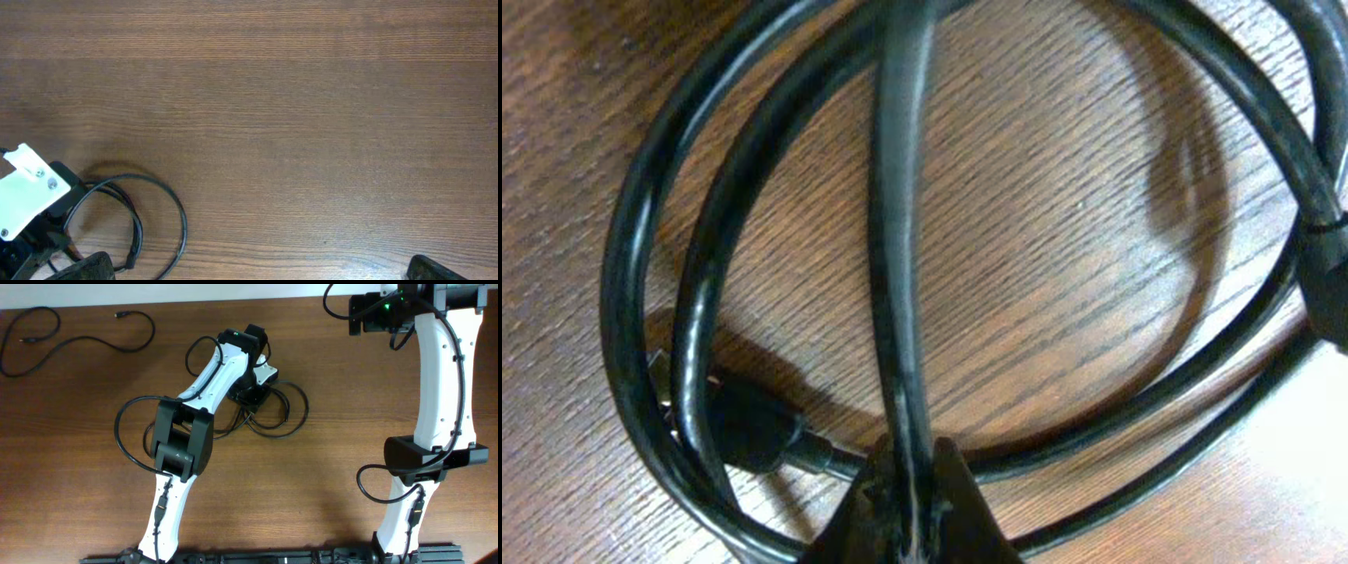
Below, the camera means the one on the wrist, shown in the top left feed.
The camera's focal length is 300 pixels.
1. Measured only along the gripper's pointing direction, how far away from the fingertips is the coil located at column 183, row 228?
25.4 centimetres
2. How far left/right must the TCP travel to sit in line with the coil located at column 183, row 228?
Left: 10.0 centimetres
